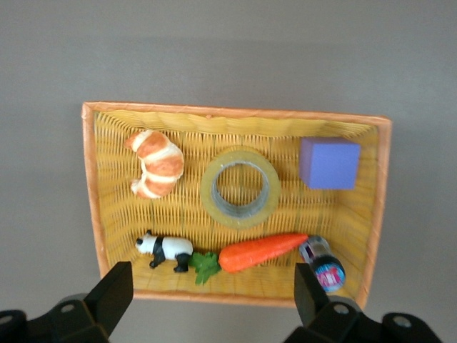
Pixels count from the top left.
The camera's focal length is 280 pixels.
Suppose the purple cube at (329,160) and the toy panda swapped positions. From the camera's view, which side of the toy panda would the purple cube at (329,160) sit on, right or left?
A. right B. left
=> B.
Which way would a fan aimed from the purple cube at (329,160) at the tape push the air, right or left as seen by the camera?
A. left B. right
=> A.
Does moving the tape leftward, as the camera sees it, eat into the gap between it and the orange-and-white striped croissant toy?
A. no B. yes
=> B.
